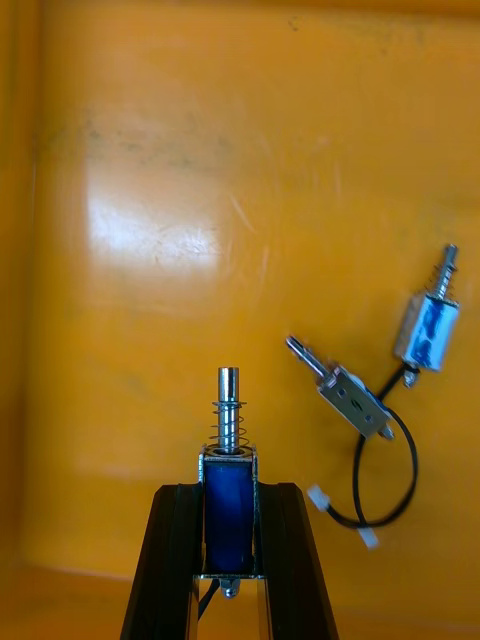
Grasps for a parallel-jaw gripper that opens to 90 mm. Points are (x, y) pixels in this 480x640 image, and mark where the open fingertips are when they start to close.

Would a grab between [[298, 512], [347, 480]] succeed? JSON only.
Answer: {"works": true}

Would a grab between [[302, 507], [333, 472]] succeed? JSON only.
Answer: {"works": true}

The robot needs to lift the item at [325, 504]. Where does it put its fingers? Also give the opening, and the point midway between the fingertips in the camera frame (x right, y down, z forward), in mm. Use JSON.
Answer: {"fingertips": [[309, 521], [354, 485]], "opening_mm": 26, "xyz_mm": [46, 87, 176]}

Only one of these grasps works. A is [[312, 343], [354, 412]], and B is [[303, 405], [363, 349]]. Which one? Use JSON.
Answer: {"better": "B", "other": "too_narrow"}

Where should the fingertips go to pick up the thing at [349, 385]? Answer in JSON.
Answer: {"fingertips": [[319, 306], [380, 475]]}

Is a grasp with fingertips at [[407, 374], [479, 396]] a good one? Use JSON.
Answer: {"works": false, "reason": "finger_hits_object"}

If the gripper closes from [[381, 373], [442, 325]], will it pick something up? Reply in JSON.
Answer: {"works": false, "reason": "finger_hits_object"}

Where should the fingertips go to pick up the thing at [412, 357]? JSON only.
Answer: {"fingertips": [[383, 300], [467, 329]]}

